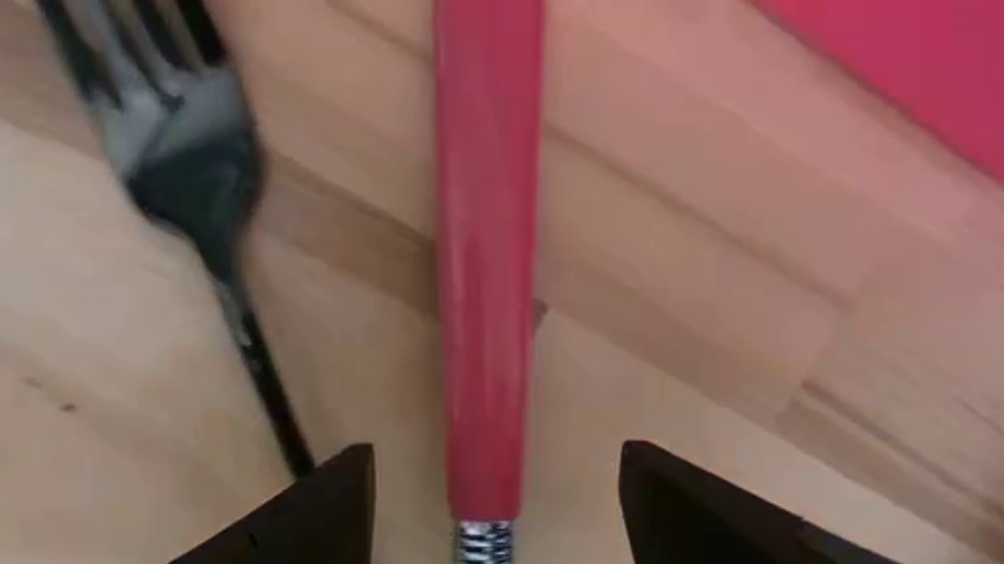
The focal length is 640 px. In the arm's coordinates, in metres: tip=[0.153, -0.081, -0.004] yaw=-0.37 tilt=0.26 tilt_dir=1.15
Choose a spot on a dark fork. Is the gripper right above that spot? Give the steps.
Dark fork: pixel (198, 157)
Spot straight below the gripper: (507, 463)
Error right in the picture ≈ -0.053 m
Error up in the picture ≈ 0.053 m
Picture right, in the arm's axes = (cos(yaw), sin(yaw)) = (cos(-0.37), sin(-0.37)) = (0.932, -0.362)
Picture up, in the arm's axes = (-sin(yaw), cos(yaw)) = (0.362, 0.932)
Move = error right * picture right + error up * picture up = -0.053 * (0.932, -0.362) + 0.053 * (0.362, 0.932) = (-0.030, 0.069) m
Target = tip + move = (0.153, -0.081) + (-0.030, 0.069) = (0.123, -0.012) m
Distance to move = sqrt((-0.030)^2 + 0.069^2) = 0.075 m
Lined up (within 0.02 m)? 0.075 >= 0.02, so no
